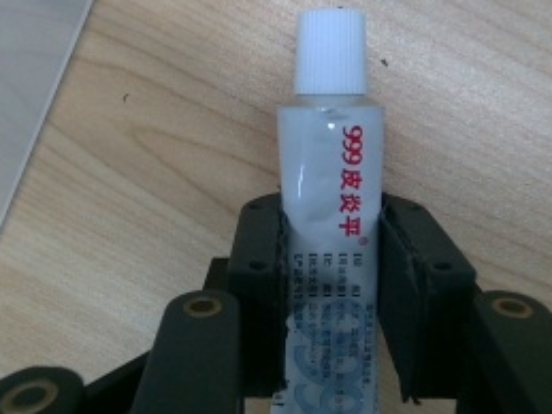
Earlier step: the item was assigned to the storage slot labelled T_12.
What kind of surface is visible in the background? The background is a light wood-grain surface.
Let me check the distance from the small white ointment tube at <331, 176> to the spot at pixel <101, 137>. 65 millimeters.
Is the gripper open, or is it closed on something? Closed on an object
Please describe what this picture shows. A white tube with a ribbed white cap and red and dark lettering is positioned between two black gripper fingers above a light wood-grain surface.
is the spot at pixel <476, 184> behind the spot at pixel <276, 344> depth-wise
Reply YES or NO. YES.
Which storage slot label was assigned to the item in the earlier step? The item was assigned to the storage slot labelled T_12.
